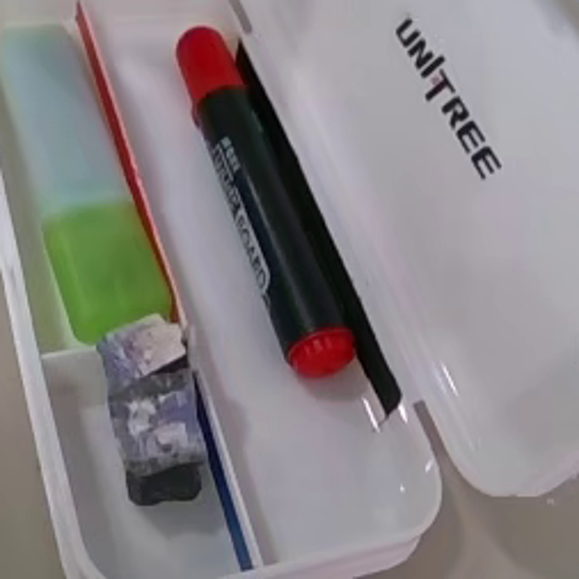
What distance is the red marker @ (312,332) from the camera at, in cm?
The red marker @ (312,332) sits about 23.2cm away.
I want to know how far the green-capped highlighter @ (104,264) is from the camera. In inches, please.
That's 9.3in.
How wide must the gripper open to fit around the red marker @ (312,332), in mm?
16mm, roughly.
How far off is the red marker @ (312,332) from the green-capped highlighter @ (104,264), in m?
They're about 0.057m apart.
